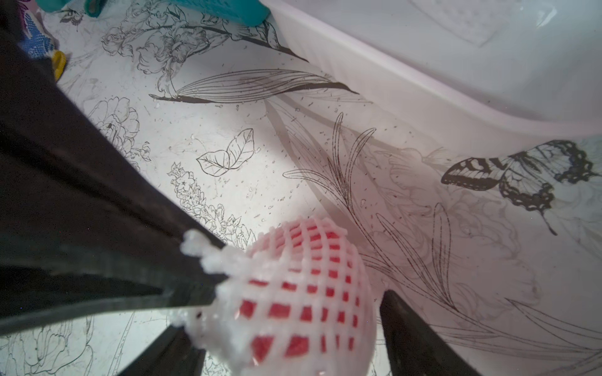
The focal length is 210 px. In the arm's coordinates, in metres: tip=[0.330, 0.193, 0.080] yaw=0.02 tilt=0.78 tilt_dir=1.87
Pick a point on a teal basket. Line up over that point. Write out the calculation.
Teal basket: at (247, 12)
Spot straight below the gripper: (297, 305)
Offset right in the image ≈ -0.062 m
Offset up in the image ≈ 0.231 m
Image right, in the arm's axes = (cos(yaw), sin(yaw)) = (cos(0.02), sin(0.02)) = (1.000, 0.020)
Image up, in the arm's axes = (-sin(yaw), cos(yaw)) = (-0.020, 1.000)
Move = offset right * image right + offset up * image up = -0.062 * (1.000, 0.020) + 0.231 * (-0.020, 1.000) = (-0.067, 0.230) m
Goal = tip + move = (0.330, 0.193) + (-0.067, 0.230) = (0.263, 0.423) m
Distance to move = sqrt((-0.067)^2 + 0.230^2) = 0.240 m
Lined up before moving (within 0.02 m)? 0.240 >= 0.02, so no
